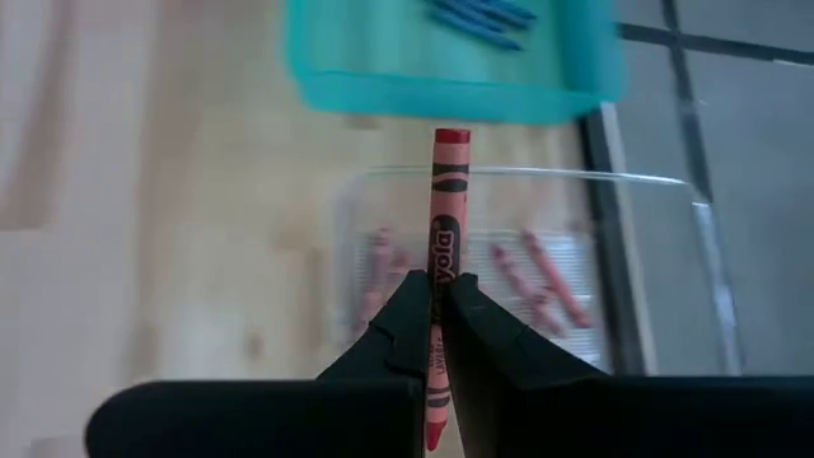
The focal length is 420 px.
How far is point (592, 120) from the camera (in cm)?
36.7
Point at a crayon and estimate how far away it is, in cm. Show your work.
Pixel: (578, 317)
Opposite edges: (522, 232), (585, 327)
Size in pixels = sqrt((585 - 522)^2 + (327 - 232)^2) = 114 px
True size: about 9.0 cm
Depth = focal length * true size / size in pixels = 420 * 9.0 / 114 = 33.2 cm
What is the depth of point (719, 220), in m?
1.450
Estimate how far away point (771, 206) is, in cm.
152.5
